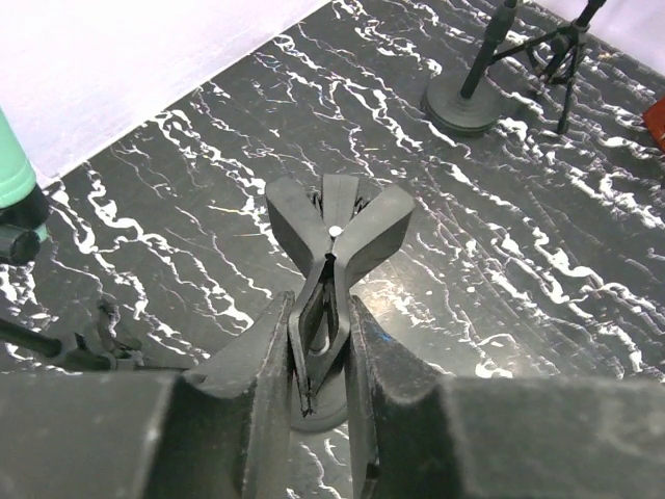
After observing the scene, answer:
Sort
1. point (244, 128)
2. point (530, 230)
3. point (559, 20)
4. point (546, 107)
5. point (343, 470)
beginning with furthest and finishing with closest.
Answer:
point (559, 20) → point (546, 107) → point (244, 128) → point (530, 230) → point (343, 470)

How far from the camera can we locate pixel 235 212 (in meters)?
0.482

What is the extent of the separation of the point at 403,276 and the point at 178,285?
249 millimetres

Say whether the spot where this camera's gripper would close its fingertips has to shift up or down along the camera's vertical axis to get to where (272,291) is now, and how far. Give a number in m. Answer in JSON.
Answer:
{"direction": "down", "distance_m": 0.024}

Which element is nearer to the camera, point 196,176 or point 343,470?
point 343,470

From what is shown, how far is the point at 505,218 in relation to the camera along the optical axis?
49.9 centimetres

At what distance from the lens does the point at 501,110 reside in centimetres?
57.3

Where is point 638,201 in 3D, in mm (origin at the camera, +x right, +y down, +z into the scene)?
(408, -67, 522)

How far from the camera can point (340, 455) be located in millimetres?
383

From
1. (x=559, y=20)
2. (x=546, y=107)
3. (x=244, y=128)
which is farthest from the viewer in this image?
(x=559, y=20)

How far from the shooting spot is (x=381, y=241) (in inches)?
5.36

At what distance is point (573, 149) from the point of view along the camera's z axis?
55.2 centimetres

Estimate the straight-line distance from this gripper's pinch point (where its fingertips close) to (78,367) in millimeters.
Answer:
202

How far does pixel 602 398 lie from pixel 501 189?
1.748ft

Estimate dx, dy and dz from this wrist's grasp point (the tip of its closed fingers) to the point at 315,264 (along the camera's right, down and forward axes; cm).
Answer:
(-0.1, -1.5, -2.4)

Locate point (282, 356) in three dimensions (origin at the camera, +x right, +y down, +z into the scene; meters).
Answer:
(-0.009, 0.022, 0.087)

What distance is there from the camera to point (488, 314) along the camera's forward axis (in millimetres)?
448

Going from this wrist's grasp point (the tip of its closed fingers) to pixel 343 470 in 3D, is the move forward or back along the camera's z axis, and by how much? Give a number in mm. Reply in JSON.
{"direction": "forward", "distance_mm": 228}

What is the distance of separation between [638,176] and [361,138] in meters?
0.376

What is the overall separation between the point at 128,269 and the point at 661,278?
61.8cm

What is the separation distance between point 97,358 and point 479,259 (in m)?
0.396

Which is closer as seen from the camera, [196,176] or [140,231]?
[140,231]

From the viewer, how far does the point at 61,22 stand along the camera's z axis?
0.388m

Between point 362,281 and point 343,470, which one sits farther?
point 362,281

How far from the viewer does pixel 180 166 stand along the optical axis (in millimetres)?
504

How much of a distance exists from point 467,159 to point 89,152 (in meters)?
0.480

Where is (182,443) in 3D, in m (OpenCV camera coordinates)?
(-0.012, 0.016, 0.034)
